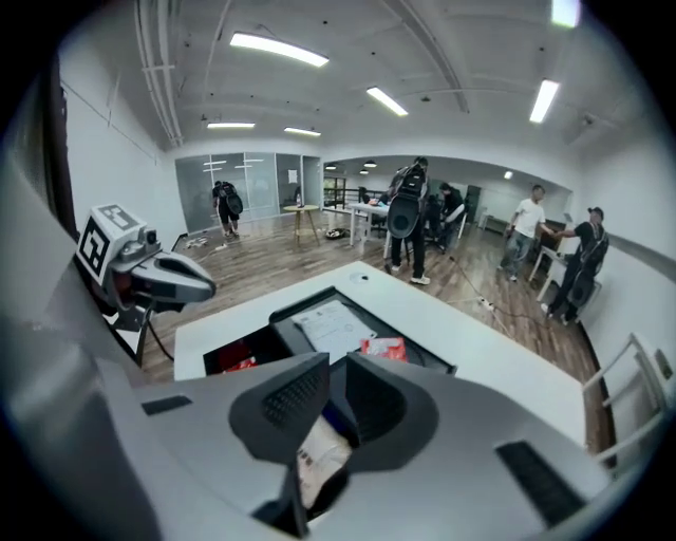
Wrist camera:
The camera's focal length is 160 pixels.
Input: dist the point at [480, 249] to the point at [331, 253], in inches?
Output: It comes to 141.7 inches.
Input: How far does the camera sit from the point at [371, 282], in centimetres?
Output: The depth is 47.7 centimetres.
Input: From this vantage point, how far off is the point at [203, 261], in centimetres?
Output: Roughly 220.2 centimetres.
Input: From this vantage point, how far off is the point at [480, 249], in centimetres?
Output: Around 312.1 centimetres.
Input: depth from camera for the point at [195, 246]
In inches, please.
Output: It's roughly 109.2 inches from the lens.
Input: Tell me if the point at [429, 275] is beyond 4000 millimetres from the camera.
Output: no
